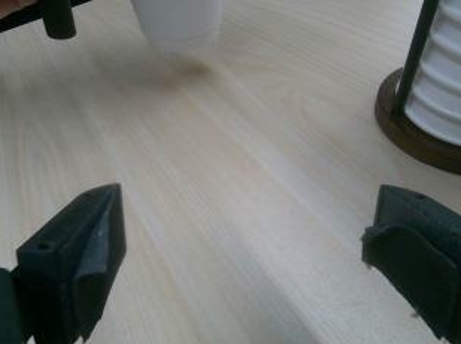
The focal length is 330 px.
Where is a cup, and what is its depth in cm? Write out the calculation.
Location: (178, 23)
Opposite edges: (140, 26), (220, 26)
Span in the image = 220 - 140 = 80 px
True span ~ 6.0 cm
Distance from the camera = focal length * true span / span in the image = 330 * 6.0 / 80 = 24.8 cm
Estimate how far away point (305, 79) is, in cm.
26.1
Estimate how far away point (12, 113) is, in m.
0.28
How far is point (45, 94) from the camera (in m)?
0.30
